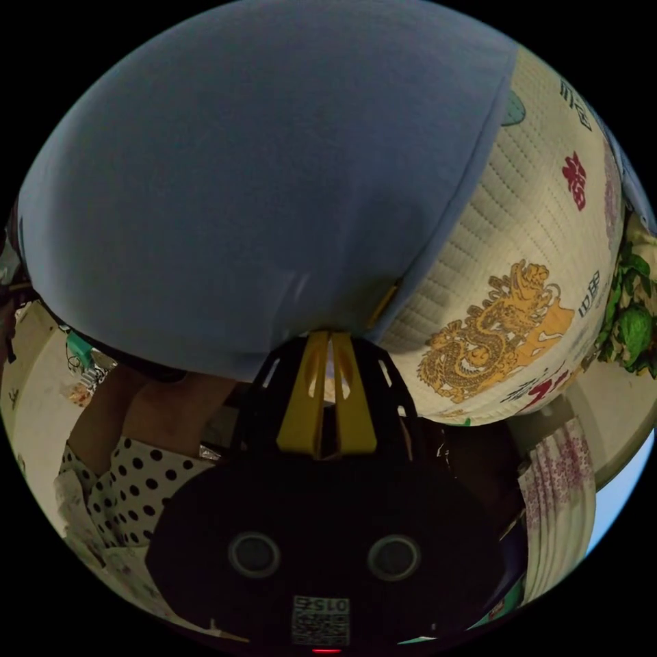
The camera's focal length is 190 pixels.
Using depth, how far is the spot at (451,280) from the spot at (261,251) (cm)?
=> The estimated distance from the spot at (261,251) to the spot at (451,280) is 11.7 centimetres.
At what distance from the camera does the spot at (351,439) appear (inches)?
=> The distance from the camera to the spot at (351,439) is 2.4 inches.
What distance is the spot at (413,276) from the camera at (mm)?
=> The estimated depth of the spot at (413,276) from the camera is 100 millimetres.
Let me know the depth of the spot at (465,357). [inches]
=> From the lens, the spot at (465,357) is about 6.1 inches away.
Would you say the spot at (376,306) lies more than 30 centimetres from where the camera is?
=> no
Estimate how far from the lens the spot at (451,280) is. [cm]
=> Along the camera's viewing axis, the spot at (451,280) is 11.0 centimetres out.
